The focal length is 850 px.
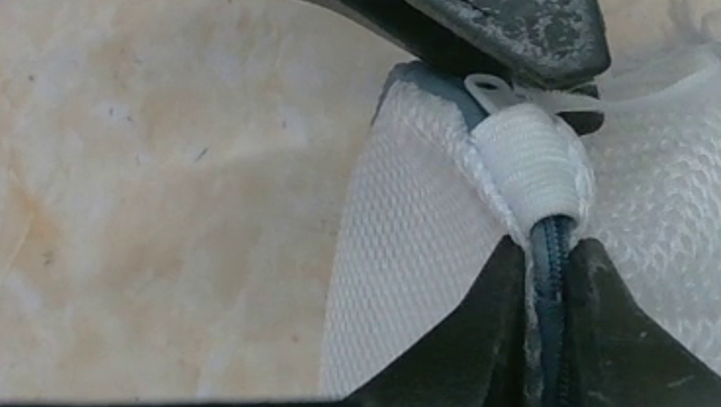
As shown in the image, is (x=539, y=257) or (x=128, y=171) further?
(x=128, y=171)

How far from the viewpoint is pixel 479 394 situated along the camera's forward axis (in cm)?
8.2

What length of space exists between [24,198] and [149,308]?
0.300ft

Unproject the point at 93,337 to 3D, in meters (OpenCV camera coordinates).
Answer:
(-0.103, 0.053, 0.372)

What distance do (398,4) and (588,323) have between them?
0.340 ft

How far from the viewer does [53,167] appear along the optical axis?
1.325ft

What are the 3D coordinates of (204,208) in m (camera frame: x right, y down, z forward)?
(-0.059, 0.001, 0.356)

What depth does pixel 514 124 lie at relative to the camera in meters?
0.148

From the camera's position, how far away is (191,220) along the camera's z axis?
1.176 feet

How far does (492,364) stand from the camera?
91 mm

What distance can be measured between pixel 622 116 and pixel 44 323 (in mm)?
286

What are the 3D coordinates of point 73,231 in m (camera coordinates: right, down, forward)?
(-0.116, 0.011, 0.390)

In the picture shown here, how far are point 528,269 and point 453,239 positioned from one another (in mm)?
59

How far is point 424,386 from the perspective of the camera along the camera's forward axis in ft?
0.281

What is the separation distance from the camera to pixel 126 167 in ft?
1.253

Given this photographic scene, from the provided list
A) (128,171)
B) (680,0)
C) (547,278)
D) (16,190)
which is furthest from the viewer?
(16,190)

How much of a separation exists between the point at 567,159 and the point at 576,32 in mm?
22

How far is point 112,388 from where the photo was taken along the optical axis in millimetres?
361

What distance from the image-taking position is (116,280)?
0.372 meters

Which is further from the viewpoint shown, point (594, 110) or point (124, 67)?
point (124, 67)

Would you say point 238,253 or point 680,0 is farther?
point 238,253

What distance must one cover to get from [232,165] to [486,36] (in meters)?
0.224

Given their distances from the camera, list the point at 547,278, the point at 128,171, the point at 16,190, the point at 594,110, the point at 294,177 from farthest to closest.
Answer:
1. the point at 16,190
2. the point at 128,171
3. the point at 294,177
4. the point at 594,110
5. the point at 547,278
